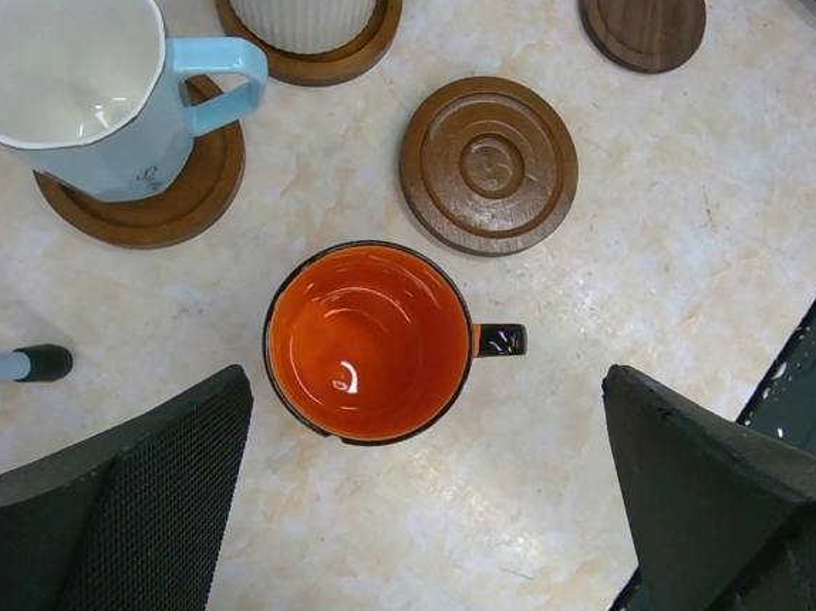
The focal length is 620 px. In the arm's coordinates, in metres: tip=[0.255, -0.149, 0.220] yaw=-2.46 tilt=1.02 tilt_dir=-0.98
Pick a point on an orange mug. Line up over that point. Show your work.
Orange mug: pixel (373, 338)
Spot straight below the gripper: (378, 389)
Error right in the picture ≈ -0.004 m
Error up in the picture ≈ 0.027 m
Picture right, in the arm's axes = (cos(yaw), sin(yaw)) = (cos(-2.46), sin(-2.46)) = (-0.777, -0.630)
Picture up, in the arm's axes = (-sin(yaw), cos(yaw)) = (0.630, -0.777)
Move = error right * picture right + error up * picture up = -0.004 * (-0.777, -0.630) + 0.027 * (0.630, -0.777) = (0.020, -0.018) m
Goal = tip + move = (0.255, -0.149) + (0.020, -0.018) = (0.275, -0.167) m
Length of the move = sqrt(0.020^2 + (-0.018)^2) = 0.027 m
Already lined up (within 0.02 m)? 0.027 >= 0.02, so no
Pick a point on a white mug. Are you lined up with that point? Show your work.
White mug: pixel (58, 68)
Spot straight below the gripper: (378, 389)
Error right in the picture ≈ -0.156 m
Error up in the picture ≈ 0.149 m
Picture right, in the arm's axes = (cos(yaw), sin(yaw)) = (cos(-2.46), sin(-2.46)) = (-0.777, -0.630)
Picture up, in the arm's axes = (-sin(yaw), cos(yaw)) = (0.630, -0.777)
Move = error right * picture right + error up * picture up = -0.156 * (-0.777, -0.630) + 0.149 * (0.630, -0.777) = (0.215, -0.017) m
Goal = tip + move = (0.255, -0.149) + (0.215, -0.017) = (0.470, -0.166) m
Length of the move = sqrt(0.215^2 + (-0.017)^2) = 0.216 m
Lined up (within 0.02 m)? 0.216 >= 0.02, so no
